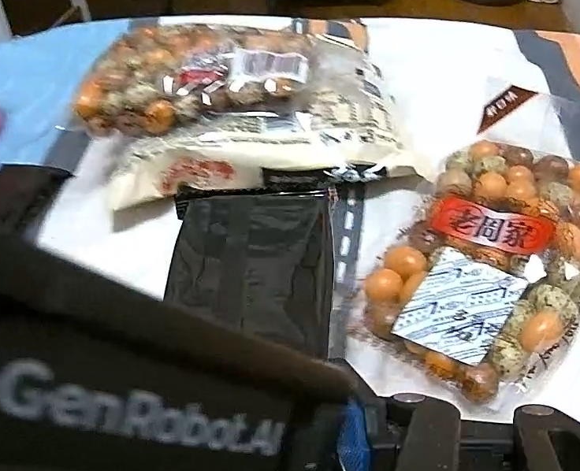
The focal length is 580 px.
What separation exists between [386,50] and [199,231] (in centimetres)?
29.4

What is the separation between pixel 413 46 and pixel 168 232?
0.24m

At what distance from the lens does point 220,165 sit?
295 mm

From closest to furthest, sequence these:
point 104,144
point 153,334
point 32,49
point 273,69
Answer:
point 153,334, point 273,69, point 104,144, point 32,49

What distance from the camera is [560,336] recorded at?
20.3cm

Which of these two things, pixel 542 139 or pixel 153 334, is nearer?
pixel 153 334

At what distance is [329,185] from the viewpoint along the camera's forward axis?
0.984 feet

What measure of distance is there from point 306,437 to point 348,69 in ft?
0.89

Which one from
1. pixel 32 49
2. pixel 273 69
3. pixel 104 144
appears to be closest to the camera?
pixel 273 69

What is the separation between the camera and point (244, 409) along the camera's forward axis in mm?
69

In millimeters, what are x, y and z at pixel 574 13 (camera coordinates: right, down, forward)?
(760, -580, 1339)

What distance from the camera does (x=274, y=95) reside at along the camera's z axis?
293 mm

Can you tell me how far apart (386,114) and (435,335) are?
5.72 inches

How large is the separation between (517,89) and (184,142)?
17.5cm

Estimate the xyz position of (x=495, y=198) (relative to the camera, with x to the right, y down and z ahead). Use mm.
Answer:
(93, -17, 255)

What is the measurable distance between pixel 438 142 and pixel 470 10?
1.32 m

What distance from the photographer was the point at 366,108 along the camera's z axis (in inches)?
12.10

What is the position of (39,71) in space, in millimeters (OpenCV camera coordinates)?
(-221, -148, 475)

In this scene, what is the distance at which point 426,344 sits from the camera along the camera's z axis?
0.695ft

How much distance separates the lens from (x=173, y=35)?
1.097ft

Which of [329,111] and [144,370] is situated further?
[329,111]

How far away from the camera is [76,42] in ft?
1.66
